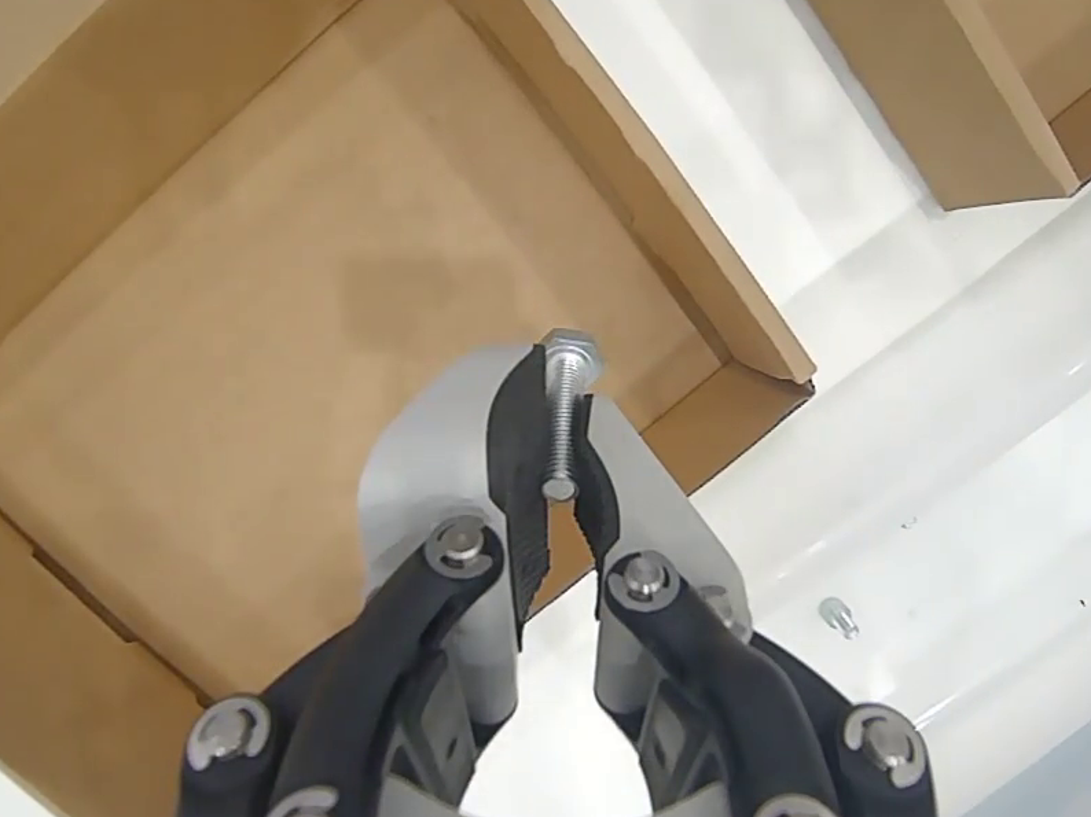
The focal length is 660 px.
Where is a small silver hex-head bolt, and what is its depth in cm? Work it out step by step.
Position in the image: (573, 349)
Endpoints: (570, 500), (572, 330)
Size in the image = sqrt((572 - 570)^2 + (500 - 330)^2) = 170 px
Physical size ≈ 3.6 cm
Depth = focal length * physical size / size in the image = 660 * 3.6 / 170 = 14.0 cm
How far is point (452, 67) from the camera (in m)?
0.251
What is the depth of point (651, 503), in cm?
10.4
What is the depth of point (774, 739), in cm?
6.9
